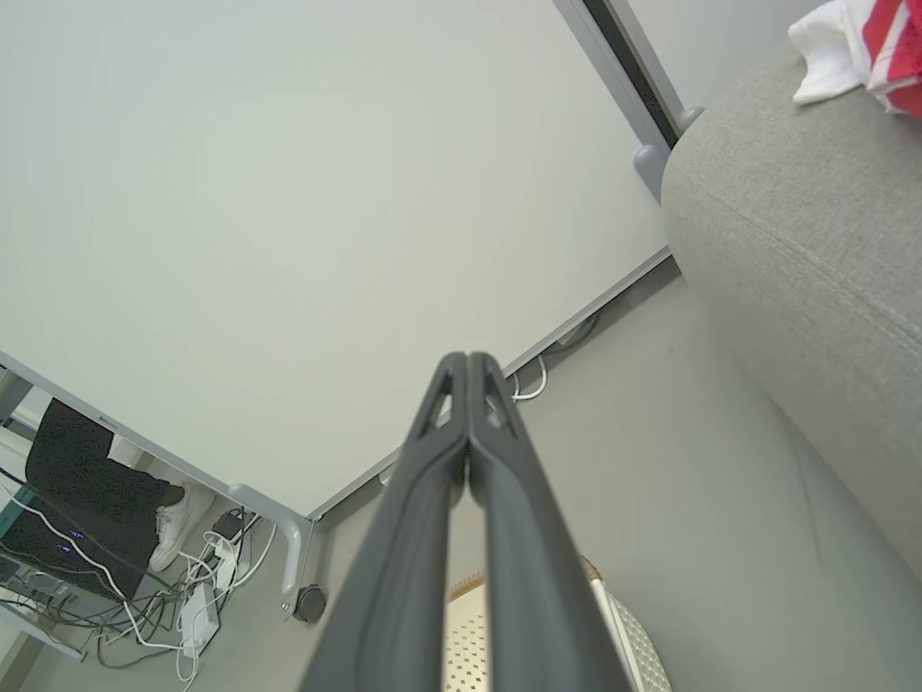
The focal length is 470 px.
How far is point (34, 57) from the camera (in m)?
0.539
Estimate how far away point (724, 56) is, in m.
0.630
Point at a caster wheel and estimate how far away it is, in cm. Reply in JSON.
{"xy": [310, 599], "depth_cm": 88.7}
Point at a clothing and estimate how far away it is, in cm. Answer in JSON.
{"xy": [76, 477], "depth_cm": 157.4}
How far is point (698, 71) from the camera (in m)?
0.637
